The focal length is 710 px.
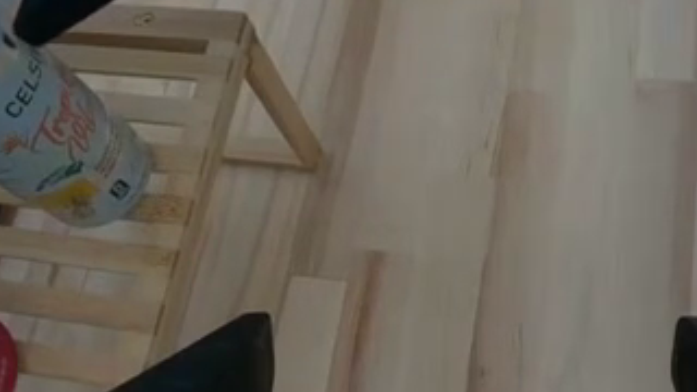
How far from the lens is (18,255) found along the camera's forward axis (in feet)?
1.187

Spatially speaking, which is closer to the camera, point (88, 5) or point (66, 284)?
point (88, 5)

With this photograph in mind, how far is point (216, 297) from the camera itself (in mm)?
519

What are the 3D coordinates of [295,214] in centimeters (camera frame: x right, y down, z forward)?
(-3.8, 1.4, 53.1)

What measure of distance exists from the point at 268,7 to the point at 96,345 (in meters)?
0.357

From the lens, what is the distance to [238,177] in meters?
0.554

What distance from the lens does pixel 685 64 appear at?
510mm

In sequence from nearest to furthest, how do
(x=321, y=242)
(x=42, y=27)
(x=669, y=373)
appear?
1. (x=42, y=27)
2. (x=669, y=373)
3. (x=321, y=242)

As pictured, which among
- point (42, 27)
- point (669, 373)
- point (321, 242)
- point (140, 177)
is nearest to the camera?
point (42, 27)

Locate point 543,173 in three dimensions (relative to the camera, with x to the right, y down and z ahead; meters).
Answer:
(0.142, -0.017, 0.501)

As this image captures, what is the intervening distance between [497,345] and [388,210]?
0.414ft

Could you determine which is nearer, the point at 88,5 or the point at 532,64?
the point at 88,5

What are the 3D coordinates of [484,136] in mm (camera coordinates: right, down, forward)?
(102, -44, 523)

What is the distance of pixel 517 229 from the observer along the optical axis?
49.0 centimetres

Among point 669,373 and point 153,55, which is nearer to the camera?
point 153,55

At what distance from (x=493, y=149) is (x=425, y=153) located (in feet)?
0.165

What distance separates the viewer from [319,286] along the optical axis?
0.505m

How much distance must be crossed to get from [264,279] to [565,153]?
9.31 inches

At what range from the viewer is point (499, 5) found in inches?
22.21

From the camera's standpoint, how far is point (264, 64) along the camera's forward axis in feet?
1.405

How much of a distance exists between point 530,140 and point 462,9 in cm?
12.9

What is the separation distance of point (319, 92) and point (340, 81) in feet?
0.063

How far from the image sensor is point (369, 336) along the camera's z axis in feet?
1.585
